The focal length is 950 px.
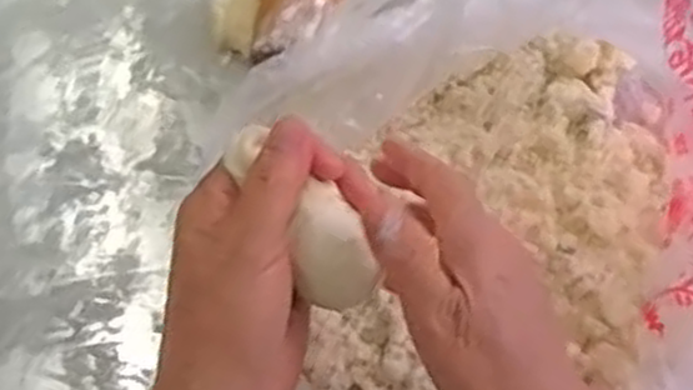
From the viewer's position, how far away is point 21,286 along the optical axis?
601 mm

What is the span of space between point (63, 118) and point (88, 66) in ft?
0.131

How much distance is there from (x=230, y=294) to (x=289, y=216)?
0.040 meters

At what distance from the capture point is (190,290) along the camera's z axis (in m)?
0.398

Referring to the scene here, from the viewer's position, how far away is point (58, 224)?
61.4 centimetres

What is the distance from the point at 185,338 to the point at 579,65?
0.320 metres

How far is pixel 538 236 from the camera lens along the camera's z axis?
54.0 centimetres

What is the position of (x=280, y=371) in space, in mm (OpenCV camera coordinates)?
(-27, 74, 409)

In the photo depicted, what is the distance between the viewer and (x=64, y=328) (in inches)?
23.14

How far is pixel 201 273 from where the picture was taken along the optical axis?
0.397 m

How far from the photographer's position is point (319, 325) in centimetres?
52.7

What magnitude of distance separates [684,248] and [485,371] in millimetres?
191

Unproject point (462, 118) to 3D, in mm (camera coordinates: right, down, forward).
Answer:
(72, -47, 579)

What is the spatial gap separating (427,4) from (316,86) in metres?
0.076

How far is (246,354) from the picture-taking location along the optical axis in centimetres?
39.1

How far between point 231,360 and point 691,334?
0.227 metres

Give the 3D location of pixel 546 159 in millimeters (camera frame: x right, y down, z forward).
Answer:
(121, -22, 566)

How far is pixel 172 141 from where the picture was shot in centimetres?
62.5
